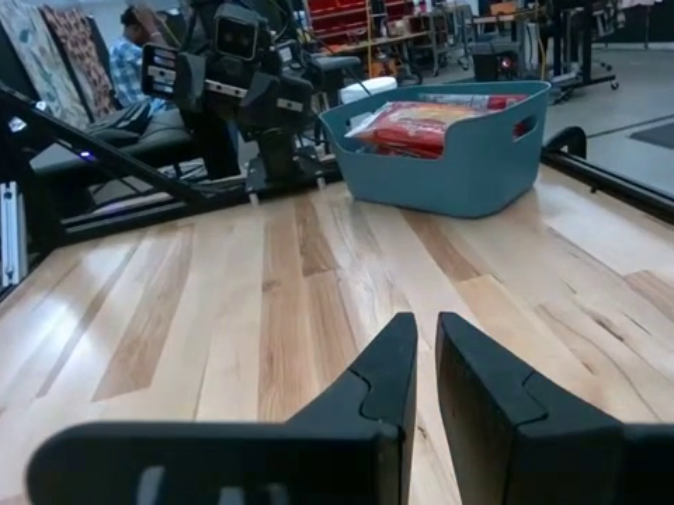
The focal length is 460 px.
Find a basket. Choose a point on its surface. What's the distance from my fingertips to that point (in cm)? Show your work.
Where the fingertips would meet: at (428, 334), depth ≈ 10.9 cm
Basket: at (464, 184), depth ≈ 51.3 cm
Ahead = object depth − fingertip depth = 51.3 − 10.9 = 40.4 cm
Right of the fingertips ≈ 7.9 cm
Down from the fingertips ≈ -10.0 cm
Total distance = √(ahead² + right² + down²) = √(40.4² + 7.9² + (-10.0)²) = 42.4 cm
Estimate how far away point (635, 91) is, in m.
4.807
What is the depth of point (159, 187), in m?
0.690
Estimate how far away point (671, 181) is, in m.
2.771
